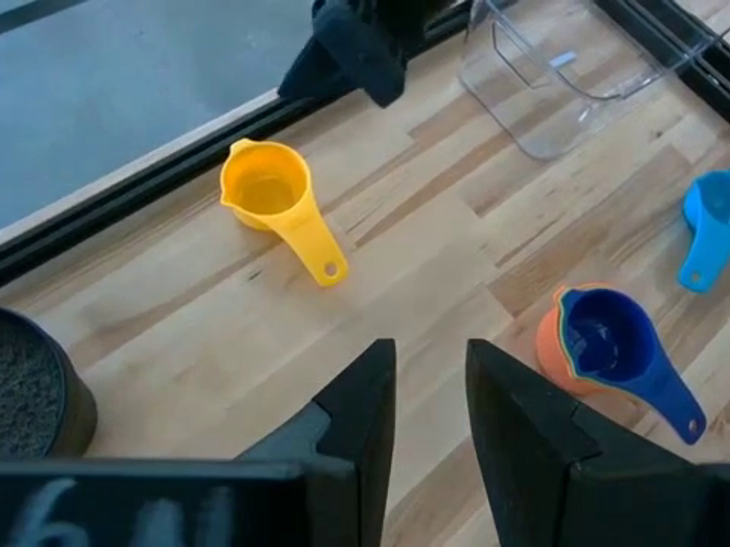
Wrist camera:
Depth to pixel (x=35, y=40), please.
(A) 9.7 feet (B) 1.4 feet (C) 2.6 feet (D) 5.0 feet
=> D
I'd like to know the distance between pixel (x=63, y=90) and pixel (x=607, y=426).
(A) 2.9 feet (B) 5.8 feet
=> B
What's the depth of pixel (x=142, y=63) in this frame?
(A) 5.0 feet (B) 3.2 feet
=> A
